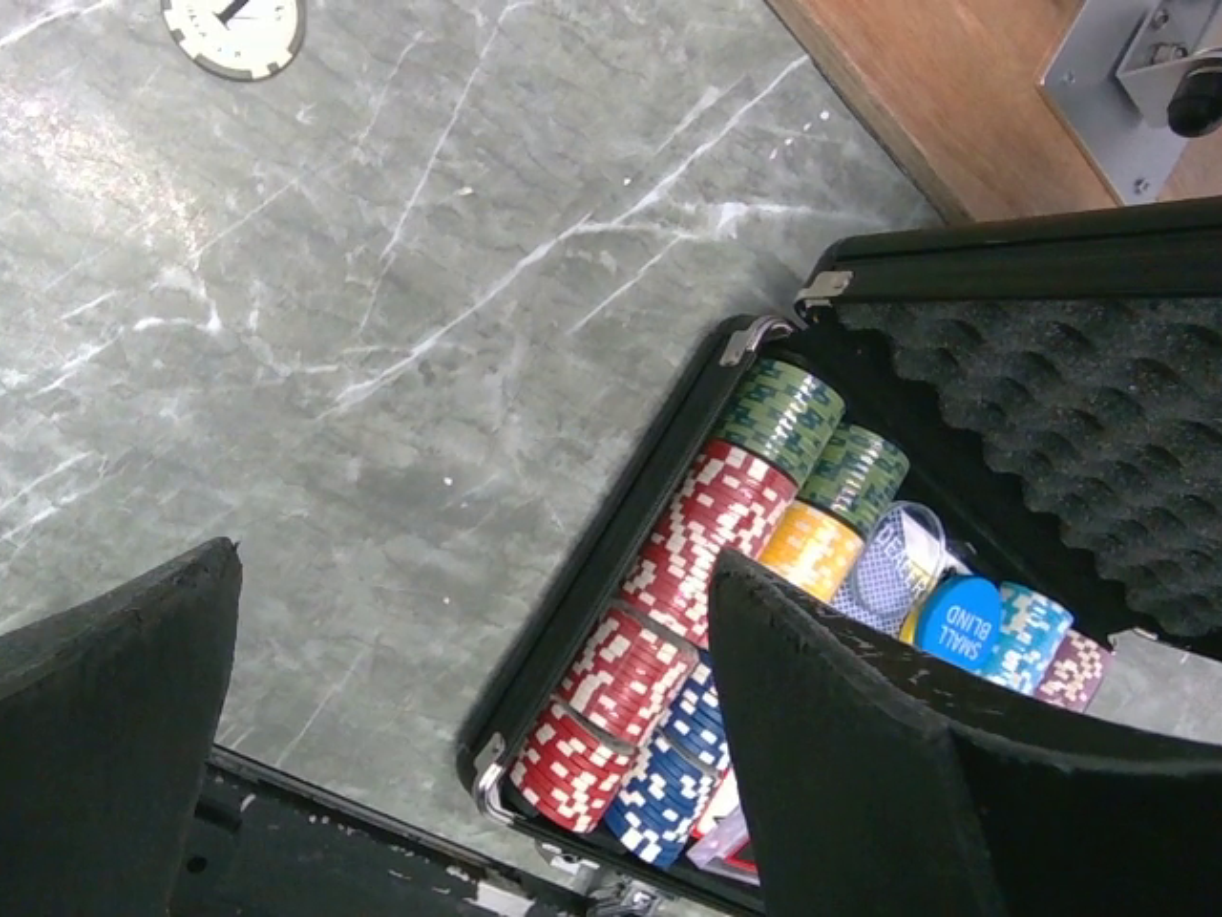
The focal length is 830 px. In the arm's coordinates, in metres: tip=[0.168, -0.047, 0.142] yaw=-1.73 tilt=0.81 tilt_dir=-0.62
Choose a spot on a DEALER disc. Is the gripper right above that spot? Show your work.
DEALER disc: at (237, 37)
Where the gripper would land: (314, 447)
Gap right in the image ≈ -0.020 m
Gap up in the image ≈ 0.122 m
Image right, in the arm's axes = (cos(yaw), sin(yaw)) = (cos(-1.73), sin(-1.73)) = (-0.159, -0.987)
Image up, in the arm's axes = (-sin(yaw), cos(yaw)) = (0.987, -0.159)
Move = gap right × image right + gap up × image up = -0.020 × (-0.159, -0.987) + 0.122 × (0.987, -0.159) = (0.124, 0.000) m
Target = tip + move = (0.168, -0.047) + (0.124, 0.000) = (0.292, -0.047) m
Distance to move = √(0.124² + 0.000²) = 0.124 m
Lined up (within 0.02 m)? 0.124 ≥ 0.02, so no
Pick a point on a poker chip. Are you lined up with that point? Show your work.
Poker chip: at (850, 488)
Where the gripper would land: (314, 447)
Gap right in the image ≈ 0.190 m
Gap up in the image ≈ -0.020 m
Image right, in the arm's axes = (cos(yaw), sin(yaw)) = (cos(-1.73), sin(-1.73)) = (-0.159, -0.987)
Image up, in the arm's axes = (-sin(yaw), cos(yaw)) = (0.987, -0.159)
Move = gap right × image right + gap up × image up = 0.190 × (-0.159, -0.987) + (-0.020) × (0.987, -0.159) = (-0.050, -0.184) m
Target = tip + move = (0.168, -0.047) + (-0.050, -0.184) = (0.118, -0.231) m
Distance to move = √((-0.050)² + (-0.184)²) = 0.191 m
Lined up (within 0.02 m)? 0.191 ≥ 0.02, so no
